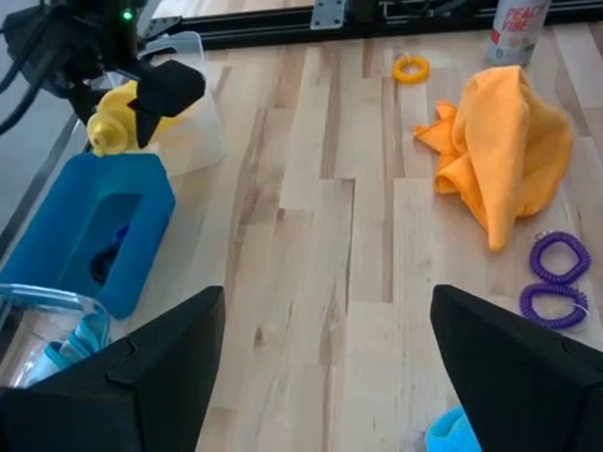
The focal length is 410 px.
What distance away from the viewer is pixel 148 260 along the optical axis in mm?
451

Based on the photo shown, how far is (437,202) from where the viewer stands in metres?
0.449

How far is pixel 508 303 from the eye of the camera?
0.377 metres

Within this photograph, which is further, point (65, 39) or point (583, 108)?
point (583, 108)

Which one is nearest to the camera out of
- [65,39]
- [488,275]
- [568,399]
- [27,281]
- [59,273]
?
[568,399]

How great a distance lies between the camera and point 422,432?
12.98 inches

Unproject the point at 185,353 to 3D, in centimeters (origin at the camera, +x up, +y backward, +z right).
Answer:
(-2.4, -7.6, -2.2)

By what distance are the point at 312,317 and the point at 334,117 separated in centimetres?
28.0

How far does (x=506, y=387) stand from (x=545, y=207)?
41.4cm

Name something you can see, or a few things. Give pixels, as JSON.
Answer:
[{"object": "clear tray", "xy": [197, 123]}]

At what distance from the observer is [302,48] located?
2.110 ft

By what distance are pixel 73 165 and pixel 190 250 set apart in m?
0.179

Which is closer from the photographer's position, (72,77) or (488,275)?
(72,77)

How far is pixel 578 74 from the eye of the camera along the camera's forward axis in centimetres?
52.3

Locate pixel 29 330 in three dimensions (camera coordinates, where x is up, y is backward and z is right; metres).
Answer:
(-0.114, -0.432, -0.296)

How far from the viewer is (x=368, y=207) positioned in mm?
459

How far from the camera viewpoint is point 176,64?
0.380 metres

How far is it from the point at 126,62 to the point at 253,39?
0.342 m
